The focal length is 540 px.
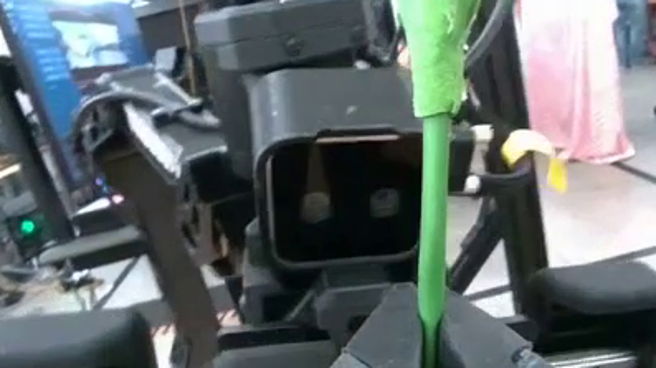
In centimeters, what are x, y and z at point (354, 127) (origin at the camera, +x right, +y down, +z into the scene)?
(0.7, -1.3, 13.1)

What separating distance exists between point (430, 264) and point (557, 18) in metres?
4.00

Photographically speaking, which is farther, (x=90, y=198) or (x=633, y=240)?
(x=633, y=240)

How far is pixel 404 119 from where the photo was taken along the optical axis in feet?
0.44

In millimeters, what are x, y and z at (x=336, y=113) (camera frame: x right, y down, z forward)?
(2, -17, 135)

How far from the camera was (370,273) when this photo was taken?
149 millimetres

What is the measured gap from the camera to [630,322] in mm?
145

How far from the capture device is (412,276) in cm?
15.3

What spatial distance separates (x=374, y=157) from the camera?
0.14 meters

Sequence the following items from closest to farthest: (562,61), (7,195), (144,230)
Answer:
(144,230) < (562,61) < (7,195)

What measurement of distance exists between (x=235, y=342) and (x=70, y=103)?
114.0 cm

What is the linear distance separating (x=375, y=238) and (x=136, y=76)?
317mm

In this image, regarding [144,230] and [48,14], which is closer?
[144,230]

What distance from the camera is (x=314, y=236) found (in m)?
0.15

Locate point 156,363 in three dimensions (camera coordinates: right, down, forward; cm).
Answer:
(-4.6, 4.9, 14.6)

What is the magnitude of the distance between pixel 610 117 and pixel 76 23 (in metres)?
3.54

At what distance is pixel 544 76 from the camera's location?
383.8cm

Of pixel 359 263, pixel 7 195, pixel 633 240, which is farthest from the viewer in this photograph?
pixel 7 195

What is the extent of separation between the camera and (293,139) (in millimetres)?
129

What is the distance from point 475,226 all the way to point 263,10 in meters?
0.41

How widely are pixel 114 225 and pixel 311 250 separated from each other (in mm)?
1189

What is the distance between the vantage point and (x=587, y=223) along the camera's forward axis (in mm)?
2931

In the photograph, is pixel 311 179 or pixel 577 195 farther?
pixel 577 195
